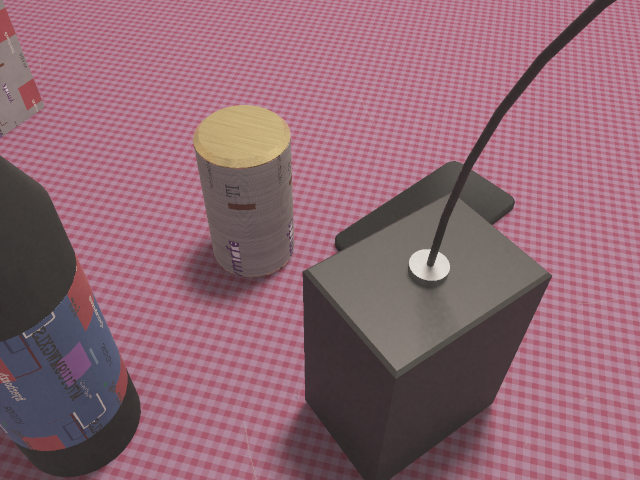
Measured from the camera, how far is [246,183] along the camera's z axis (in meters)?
0.407

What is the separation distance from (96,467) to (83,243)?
0.645 ft

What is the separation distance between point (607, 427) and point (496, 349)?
0.133 metres

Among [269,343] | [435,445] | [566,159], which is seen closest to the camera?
[435,445]

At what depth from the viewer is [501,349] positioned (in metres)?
0.342

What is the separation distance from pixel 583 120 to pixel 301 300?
362 millimetres

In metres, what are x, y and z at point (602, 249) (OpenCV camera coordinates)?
(0.234, 0.008, 0.509)

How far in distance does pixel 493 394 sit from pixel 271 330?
0.531 feet

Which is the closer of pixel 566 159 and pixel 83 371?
pixel 83 371

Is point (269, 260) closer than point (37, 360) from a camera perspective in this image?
No

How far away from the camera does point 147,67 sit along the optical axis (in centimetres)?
68.2

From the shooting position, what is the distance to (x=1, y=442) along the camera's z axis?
0.395 meters

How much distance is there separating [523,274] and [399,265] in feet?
0.204

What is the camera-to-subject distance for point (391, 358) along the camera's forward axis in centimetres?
27.5

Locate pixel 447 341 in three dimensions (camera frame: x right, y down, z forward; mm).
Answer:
(59, 47, 283)

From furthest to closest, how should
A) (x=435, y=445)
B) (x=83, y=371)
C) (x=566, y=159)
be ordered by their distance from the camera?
1. (x=566, y=159)
2. (x=435, y=445)
3. (x=83, y=371)

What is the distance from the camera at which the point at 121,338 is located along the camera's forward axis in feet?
1.468

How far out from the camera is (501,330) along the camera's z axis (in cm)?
31.8

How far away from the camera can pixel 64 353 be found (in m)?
0.301

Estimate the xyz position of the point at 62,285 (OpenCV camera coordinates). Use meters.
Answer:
(-0.119, 0.021, 0.283)

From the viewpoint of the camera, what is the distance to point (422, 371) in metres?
0.286

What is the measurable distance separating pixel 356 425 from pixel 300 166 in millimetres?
290

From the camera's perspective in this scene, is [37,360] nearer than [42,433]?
Yes
